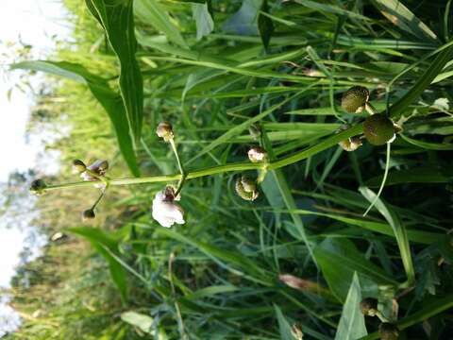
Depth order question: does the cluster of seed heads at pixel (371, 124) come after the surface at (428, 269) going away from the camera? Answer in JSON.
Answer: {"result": false}
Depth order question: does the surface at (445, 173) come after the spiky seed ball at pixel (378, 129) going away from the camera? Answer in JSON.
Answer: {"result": true}
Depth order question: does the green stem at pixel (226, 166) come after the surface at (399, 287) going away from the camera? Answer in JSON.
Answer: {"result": false}
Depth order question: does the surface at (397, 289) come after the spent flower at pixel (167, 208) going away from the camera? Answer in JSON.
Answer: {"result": true}
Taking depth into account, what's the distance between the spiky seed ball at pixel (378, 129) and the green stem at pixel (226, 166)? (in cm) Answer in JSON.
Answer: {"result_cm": 7.7}
